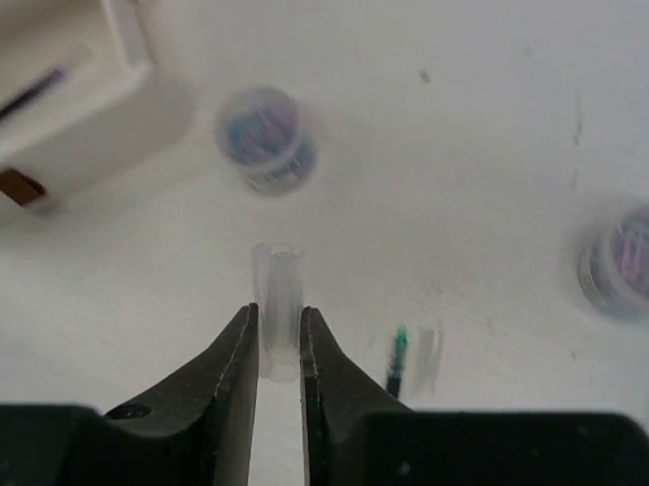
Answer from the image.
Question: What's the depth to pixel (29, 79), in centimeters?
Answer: about 43.9 cm

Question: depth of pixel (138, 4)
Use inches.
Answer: about 17.2 in

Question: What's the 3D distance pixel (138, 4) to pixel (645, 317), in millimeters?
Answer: about 454 mm

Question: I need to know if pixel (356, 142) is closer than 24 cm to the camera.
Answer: no

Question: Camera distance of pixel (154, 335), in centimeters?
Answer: about 36.8 cm

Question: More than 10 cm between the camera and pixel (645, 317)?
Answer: yes

